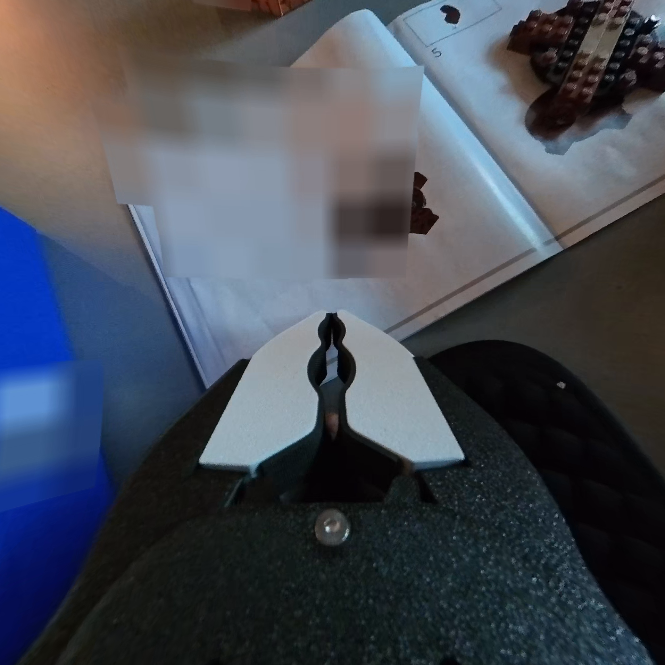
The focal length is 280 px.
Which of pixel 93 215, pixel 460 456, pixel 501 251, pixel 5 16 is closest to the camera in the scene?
pixel 460 456

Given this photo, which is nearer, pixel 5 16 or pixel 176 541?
pixel 176 541

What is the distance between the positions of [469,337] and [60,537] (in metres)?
0.192

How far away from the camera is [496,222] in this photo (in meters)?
0.141

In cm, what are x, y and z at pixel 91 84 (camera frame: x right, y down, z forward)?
(-16.4, -17.0, 19.1)

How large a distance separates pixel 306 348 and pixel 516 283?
0.374 feet

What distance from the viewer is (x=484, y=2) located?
17.3 centimetres

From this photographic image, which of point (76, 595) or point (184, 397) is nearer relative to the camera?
point (76, 595)

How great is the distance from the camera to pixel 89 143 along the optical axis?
0.182 m

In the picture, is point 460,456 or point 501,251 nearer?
point 460,456

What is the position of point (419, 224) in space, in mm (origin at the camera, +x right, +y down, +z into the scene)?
(45, -56, 144)

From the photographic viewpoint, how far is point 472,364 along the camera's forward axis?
0.123 meters

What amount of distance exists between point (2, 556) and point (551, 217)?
26.0 cm

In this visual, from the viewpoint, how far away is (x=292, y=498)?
130 millimetres

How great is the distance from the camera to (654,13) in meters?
0.160

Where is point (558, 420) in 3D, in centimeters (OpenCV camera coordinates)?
(9.1, 3.5, 11.3)

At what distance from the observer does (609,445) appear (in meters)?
0.110

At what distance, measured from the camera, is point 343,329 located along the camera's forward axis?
112 millimetres

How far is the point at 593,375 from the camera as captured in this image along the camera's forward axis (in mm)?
130

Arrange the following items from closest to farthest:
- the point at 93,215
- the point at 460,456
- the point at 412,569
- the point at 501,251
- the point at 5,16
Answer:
1. the point at 412,569
2. the point at 460,456
3. the point at 501,251
4. the point at 93,215
5. the point at 5,16

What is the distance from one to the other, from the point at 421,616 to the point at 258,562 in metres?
0.026

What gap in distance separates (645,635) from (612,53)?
10.28 inches

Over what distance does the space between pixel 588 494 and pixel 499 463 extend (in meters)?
0.081
